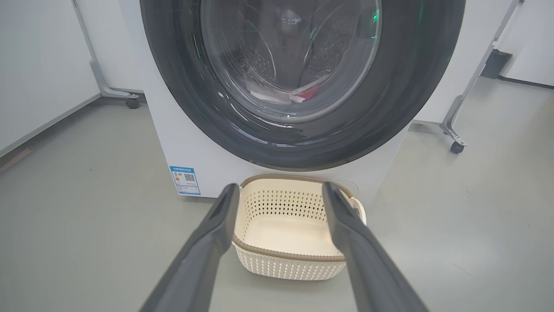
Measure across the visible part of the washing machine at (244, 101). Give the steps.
Physical size ≈ 53.6 cm
Endpoints: (147, 101), (425, 101)
Apparent size = 425 − 147 = 278 px
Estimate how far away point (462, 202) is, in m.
0.760
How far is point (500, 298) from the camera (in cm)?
49.4
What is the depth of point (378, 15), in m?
0.348
